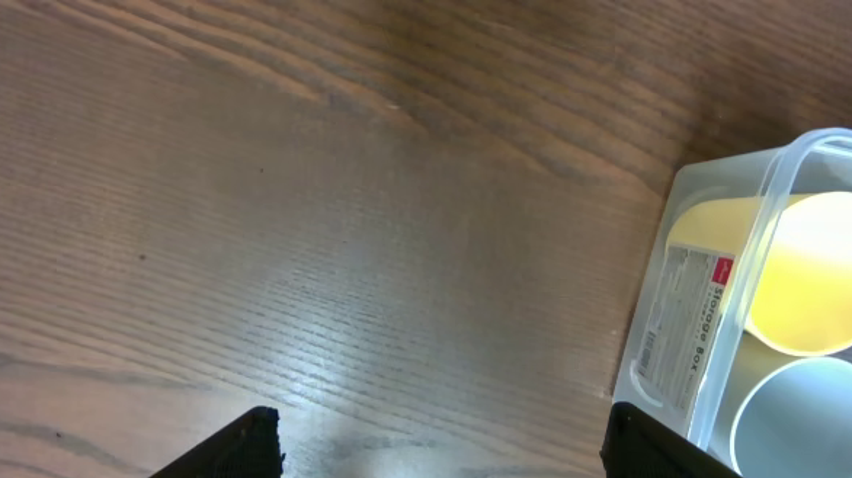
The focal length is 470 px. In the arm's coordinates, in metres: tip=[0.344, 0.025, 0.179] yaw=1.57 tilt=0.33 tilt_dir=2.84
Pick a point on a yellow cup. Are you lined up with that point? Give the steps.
Yellow cup: at (825, 292)
Going straight down, the gripper lands at: (399, 273)
Error right in the picture ≈ 0.202 m
Error up in the picture ≈ 0.003 m
Picture right, in the arm's axes = (cos(yaw), sin(yaw)) = (cos(1.57), sin(1.57)) = (0.001, 1.000)
Picture up, in the arm's axes = (-sin(yaw), cos(yaw)) = (-1.000, 0.001)
Move = error right × picture right + error up × picture up = 0.202 × (0.001, 1.000) + 0.003 × (-1.000, 0.001) = (-0.003, 0.202) m
Goal = tip + move = (0.344, 0.025) + (-0.003, 0.202) = (0.341, 0.227) m
Length of the move = √((-0.003)² + 0.202²) = 0.202 m
Lined up (within 0.02 m)? 0.202 ≥ 0.02, so no
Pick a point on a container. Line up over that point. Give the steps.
Container: at (701, 281)
Going straight down, the gripper lands at: (399, 273)
Error right in the picture ≈ 0.146 m
Error up in the picture ≈ 0.007 m
Picture right, in the arm's axes = (cos(yaw), sin(yaw)) = (cos(1.57), sin(1.57)) = (0.001, 1.000)
Picture up, in the arm's axes = (-sin(yaw), cos(yaw)) = (-1.000, 0.001)
Move = error right × picture right + error up × picture up = 0.146 × (0.001, 1.000) + 0.007 × (-1.000, 0.001) = (-0.007, 0.146) m
Goal = tip + move = (0.344, 0.025) + (-0.007, 0.146) = (0.337, 0.171) m
Length of the move = √((-0.007)² + 0.146²) = 0.146 m
Lined up before moving (within 0.02 m)? 0.146 ≥ 0.02, so no
